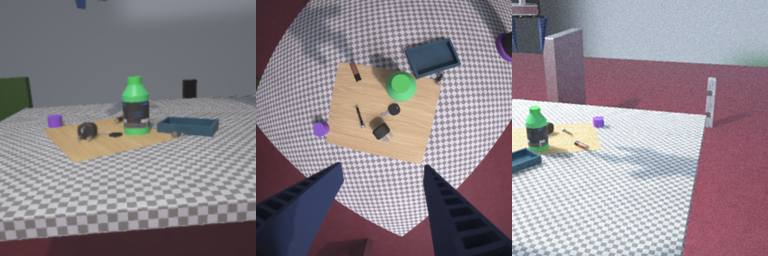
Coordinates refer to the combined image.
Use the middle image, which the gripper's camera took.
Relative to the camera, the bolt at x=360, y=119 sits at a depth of 35.3 cm.
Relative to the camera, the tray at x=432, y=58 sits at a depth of 31.4 cm.
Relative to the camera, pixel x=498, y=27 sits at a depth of 26.8 cm.
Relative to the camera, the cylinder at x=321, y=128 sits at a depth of 35.2 cm.
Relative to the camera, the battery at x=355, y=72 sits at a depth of 33.0 cm.
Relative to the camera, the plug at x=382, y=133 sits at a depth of 32.9 cm.
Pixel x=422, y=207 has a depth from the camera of 39.1 cm.
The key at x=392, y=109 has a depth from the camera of 34.6 cm.
